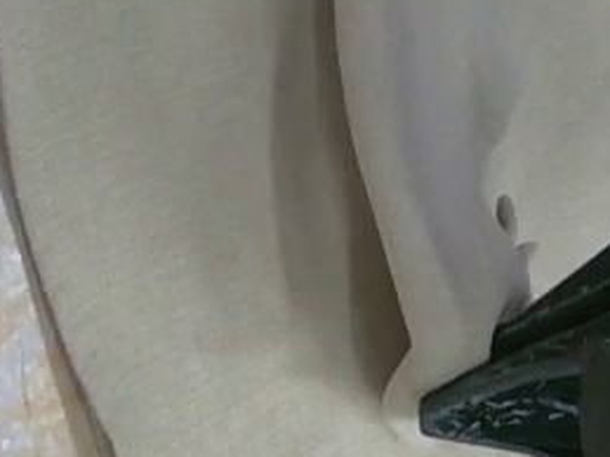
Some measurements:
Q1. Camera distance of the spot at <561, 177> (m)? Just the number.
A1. 0.391

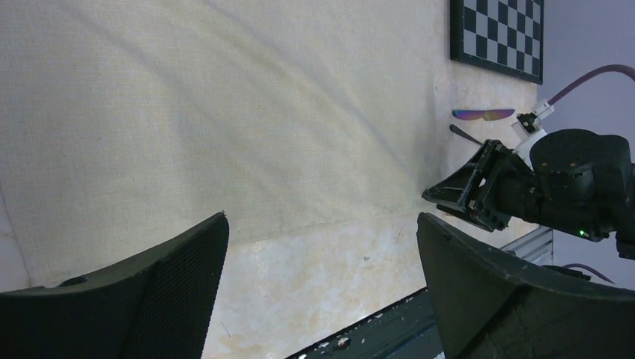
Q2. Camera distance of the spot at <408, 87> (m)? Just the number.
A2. 0.459

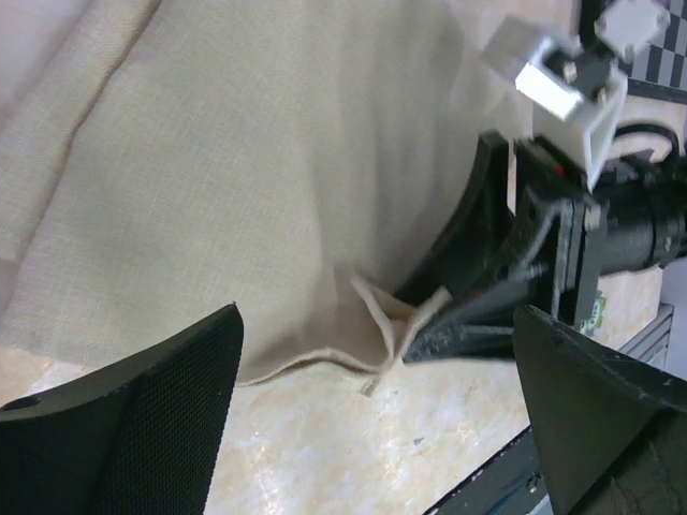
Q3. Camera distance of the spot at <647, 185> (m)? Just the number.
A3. 0.222

